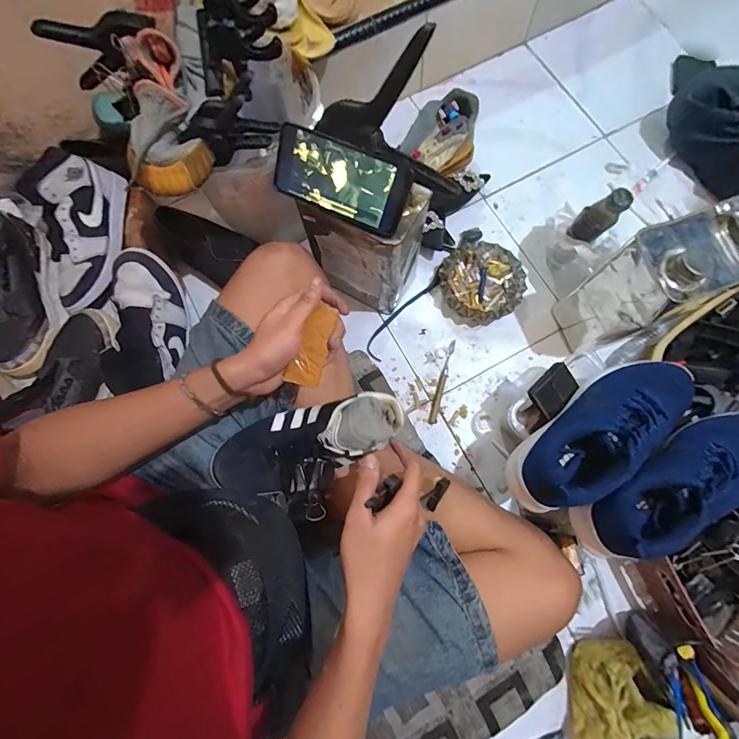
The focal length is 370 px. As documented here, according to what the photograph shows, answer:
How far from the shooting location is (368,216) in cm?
45.9

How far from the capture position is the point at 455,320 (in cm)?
67.7

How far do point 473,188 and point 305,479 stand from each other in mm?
594

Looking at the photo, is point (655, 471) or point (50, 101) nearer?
point (655, 471)

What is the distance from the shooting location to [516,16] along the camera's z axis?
0.762 metres

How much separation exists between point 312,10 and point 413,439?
0.730m

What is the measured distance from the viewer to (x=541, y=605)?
43.8cm

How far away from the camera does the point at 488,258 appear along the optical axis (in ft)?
2.229

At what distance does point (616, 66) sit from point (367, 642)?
3.755 ft

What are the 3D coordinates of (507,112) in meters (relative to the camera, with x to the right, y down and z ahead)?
(0.286, -0.531, 0.771)

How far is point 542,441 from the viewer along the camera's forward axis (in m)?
0.469

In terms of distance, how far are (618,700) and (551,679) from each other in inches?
3.16

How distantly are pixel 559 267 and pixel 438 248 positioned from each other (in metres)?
0.228

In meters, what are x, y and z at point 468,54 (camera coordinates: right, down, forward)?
(0.208, -0.660, 0.781)

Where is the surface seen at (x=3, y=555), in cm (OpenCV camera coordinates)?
(-20.0, 10.2, 20.3)

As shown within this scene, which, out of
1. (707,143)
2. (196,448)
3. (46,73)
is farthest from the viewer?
(707,143)

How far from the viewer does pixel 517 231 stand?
725 millimetres

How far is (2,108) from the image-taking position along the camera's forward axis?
0.615 metres

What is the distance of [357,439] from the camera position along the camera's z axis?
0.453 metres

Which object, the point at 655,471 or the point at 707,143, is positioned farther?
the point at 707,143

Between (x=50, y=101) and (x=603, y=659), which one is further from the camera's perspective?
(x=50, y=101)

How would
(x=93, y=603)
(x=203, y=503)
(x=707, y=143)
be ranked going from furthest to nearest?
(x=707, y=143) > (x=203, y=503) > (x=93, y=603)

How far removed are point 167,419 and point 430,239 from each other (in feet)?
1.716
